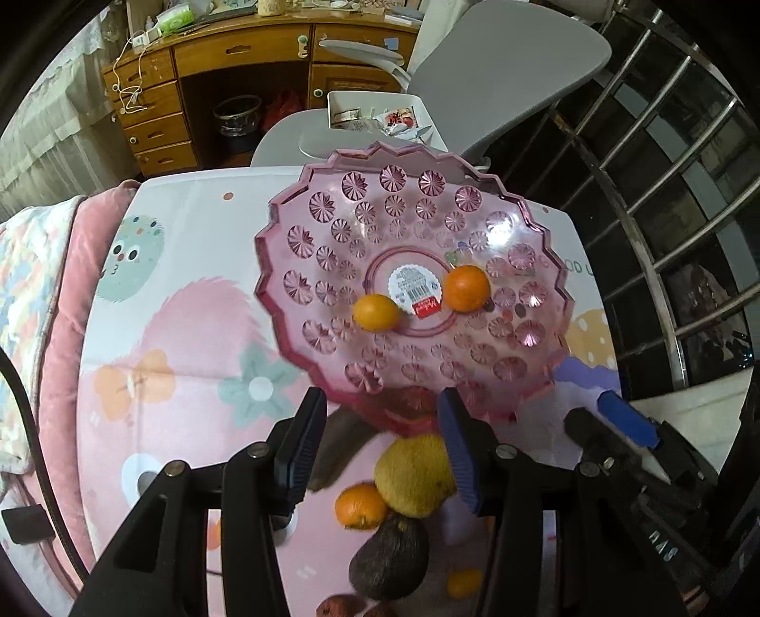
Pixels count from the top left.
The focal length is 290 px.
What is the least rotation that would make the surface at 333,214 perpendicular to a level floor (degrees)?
47 deg.
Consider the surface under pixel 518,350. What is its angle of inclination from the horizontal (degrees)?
48 deg.
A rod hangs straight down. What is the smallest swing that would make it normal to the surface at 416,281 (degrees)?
3 deg.
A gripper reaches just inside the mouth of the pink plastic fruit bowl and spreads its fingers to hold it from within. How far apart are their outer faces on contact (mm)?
253 millimetres.
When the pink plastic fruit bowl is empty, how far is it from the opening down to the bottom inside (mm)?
67 millimetres.
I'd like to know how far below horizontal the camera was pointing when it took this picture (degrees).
65 deg.
